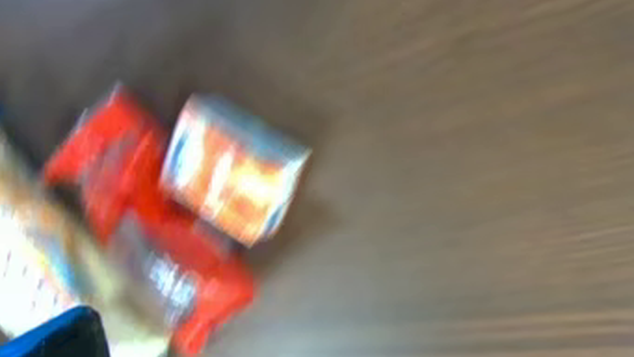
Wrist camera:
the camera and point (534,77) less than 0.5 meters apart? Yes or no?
Yes.
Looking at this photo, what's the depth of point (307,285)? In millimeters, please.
Depth: 372 millimeters.
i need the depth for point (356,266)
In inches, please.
Roughly 13.8 inches.
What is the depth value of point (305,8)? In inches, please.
Depth: 13.1 inches.
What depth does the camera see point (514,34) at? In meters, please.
Its depth is about 0.277 meters.
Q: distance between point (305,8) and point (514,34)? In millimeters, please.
The distance is about 118 millimeters.
